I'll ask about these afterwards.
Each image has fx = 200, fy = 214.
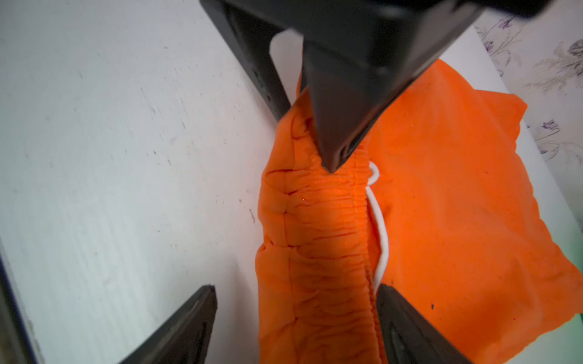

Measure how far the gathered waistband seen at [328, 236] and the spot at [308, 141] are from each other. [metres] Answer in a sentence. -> In the real scene, the gathered waistband seen at [328, 236] and the spot at [308, 141] are separated by 0.048 m, point to point.
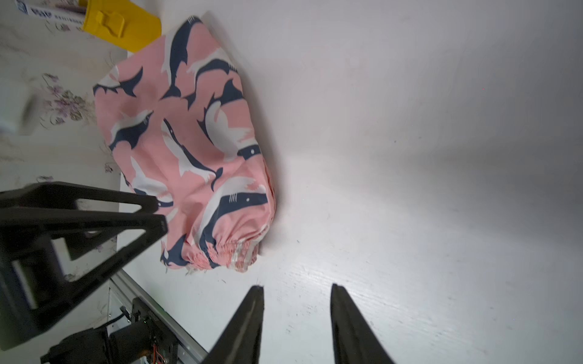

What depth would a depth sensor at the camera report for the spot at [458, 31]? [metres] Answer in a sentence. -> In this image, the depth of the spot at [458, 31] is roughly 0.153 m.
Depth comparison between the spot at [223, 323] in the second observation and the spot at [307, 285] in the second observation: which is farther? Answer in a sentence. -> Of the pair the spot at [223, 323] in the second observation and the spot at [307, 285] in the second observation, the one farther out is the spot at [223, 323] in the second observation.
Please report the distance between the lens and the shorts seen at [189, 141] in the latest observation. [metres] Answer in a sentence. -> The camera sees the shorts seen at [189, 141] in the latest observation at a depth of 0.301 m.
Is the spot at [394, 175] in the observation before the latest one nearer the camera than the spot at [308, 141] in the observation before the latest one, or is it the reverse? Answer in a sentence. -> Comparing the spot at [394, 175] in the observation before the latest one with the spot at [308, 141] in the observation before the latest one, the nearer to the camera is the spot at [308, 141] in the observation before the latest one.
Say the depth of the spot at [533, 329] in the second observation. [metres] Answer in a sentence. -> From the lens, the spot at [533, 329] in the second observation is about 0.131 m away.
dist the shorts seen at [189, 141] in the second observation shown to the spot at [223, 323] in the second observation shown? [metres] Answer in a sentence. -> Between the shorts seen at [189, 141] in the second observation shown and the spot at [223, 323] in the second observation shown, the distance is 0.254 m.
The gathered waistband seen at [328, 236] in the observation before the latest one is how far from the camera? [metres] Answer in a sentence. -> The gathered waistband seen at [328, 236] in the observation before the latest one has a depth from the camera of 0.110 m.
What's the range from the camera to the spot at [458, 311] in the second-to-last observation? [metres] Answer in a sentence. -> The spot at [458, 311] in the second-to-last observation lies at roughly 0.194 m from the camera.
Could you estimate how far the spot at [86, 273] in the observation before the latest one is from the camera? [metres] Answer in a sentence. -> Along the camera's viewing axis, the spot at [86, 273] in the observation before the latest one is 0.108 m out.
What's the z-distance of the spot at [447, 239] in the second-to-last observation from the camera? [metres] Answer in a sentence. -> The z-distance from the camera to the spot at [447, 239] in the second-to-last observation is 0.214 m.
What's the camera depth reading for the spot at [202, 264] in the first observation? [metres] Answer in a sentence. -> The distance from the camera to the spot at [202, 264] in the first observation is 0.131 m.
